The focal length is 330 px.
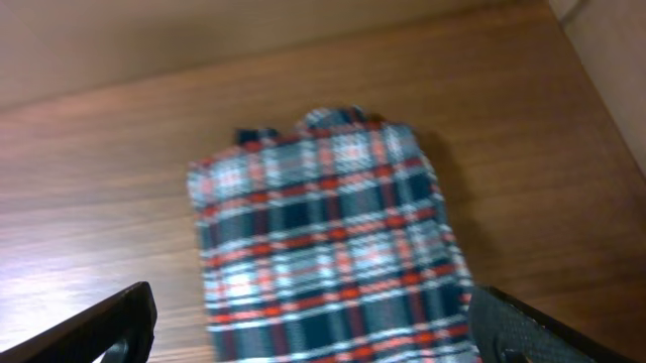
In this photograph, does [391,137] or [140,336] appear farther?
[391,137]

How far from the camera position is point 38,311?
0.841ft

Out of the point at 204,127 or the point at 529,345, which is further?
the point at 204,127

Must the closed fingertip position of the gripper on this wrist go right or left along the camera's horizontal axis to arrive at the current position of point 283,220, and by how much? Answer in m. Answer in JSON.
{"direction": "left", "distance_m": 0.024}

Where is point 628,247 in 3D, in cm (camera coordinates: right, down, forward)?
(23.2, 5.1, 24.4)

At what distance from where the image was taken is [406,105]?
0.975 feet

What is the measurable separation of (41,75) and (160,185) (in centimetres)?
15.1

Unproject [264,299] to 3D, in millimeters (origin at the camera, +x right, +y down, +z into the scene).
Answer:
(-35, 76, 207)

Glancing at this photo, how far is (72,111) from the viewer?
31.3cm

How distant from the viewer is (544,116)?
0.926 ft

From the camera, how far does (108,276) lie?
0.857ft

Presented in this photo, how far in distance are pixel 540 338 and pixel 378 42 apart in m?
0.304

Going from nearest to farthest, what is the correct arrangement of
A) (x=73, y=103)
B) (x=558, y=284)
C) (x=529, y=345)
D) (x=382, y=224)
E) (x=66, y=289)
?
(x=529, y=345) → (x=382, y=224) → (x=558, y=284) → (x=66, y=289) → (x=73, y=103)

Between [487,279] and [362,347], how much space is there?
0.112 m

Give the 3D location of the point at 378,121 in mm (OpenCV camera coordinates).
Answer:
(52, -53, 292)

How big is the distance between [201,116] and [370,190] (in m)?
0.178

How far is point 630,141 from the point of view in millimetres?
266

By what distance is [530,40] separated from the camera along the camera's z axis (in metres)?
0.309

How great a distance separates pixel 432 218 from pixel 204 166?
16.5cm

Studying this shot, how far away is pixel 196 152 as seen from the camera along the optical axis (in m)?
0.291

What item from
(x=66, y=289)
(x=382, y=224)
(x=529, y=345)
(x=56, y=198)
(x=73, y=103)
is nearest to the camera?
(x=529, y=345)

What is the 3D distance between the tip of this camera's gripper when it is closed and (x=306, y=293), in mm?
117

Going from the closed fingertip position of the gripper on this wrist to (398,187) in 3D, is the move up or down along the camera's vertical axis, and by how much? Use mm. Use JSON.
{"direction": "up", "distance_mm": 30}

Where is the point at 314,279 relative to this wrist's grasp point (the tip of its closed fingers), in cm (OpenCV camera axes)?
(-0.3, 2.8, 11.3)

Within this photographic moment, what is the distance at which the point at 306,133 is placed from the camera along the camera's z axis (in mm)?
238

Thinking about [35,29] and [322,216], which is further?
[35,29]

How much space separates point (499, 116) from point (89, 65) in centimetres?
36.9
